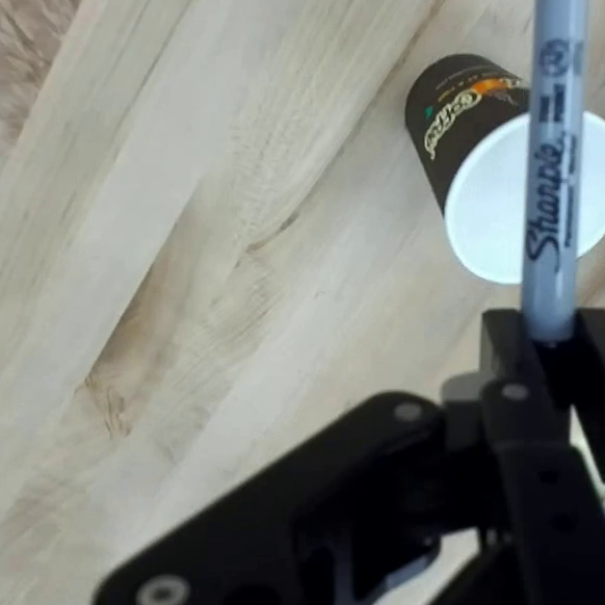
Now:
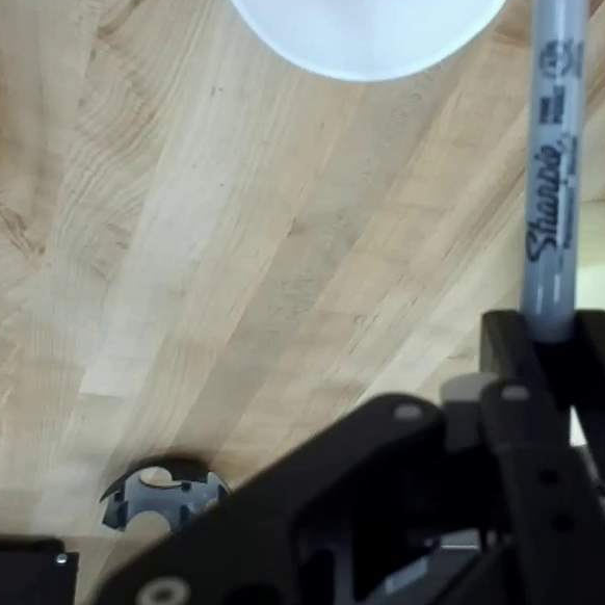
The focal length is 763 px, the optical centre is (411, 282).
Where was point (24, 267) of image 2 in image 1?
[105, 448]
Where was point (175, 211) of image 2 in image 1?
[253, 394]
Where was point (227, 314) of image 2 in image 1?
hidden
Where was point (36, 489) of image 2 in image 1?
out of view
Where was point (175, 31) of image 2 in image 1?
[304, 248]
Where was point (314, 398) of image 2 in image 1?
hidden
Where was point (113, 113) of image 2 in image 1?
[235, 310]
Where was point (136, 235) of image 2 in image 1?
[214, 416]
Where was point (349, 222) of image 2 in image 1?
hidden
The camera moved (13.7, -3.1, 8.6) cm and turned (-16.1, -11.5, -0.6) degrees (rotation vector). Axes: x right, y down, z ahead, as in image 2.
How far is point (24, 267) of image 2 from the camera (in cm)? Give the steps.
In image 1: (105, 448)
Lens distortion: small
Without the rotation = (105, 448) rotated by (16.1, 11.5, 0.6) degrees = (276, 225)
Disparity in x = 276 - 24 = 252 px
Pixels from centre = 276 - 411 = -135 px
Depth = (focal length · move right - pixels from centre · move ahead) / disparity = (763 · 13.7 - (-135) · 8.6) / 252 = (10453.1 - (-1161)) / 252 = 11614.1 / 252 = 46.1 cm
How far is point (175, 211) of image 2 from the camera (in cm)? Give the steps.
In image 1: (253, 394)
Lens distortion: small
Without the rotation = (253, 394) rotated by (16.1, 11.5, 0.6) degrees = (409, 177)
Disparity in x = 409 - 175 = 234 px
Pixels from centre = 409 - 411 = -2 px
Depth = (focal length · move right - pixels from centre · move ahead) / disparity = (763 · 13.7 - (-2) · 8.6) / 234 = (10453.1 - (-17.2)) / 234 = 10470.3 / 234 = 44.7 cm
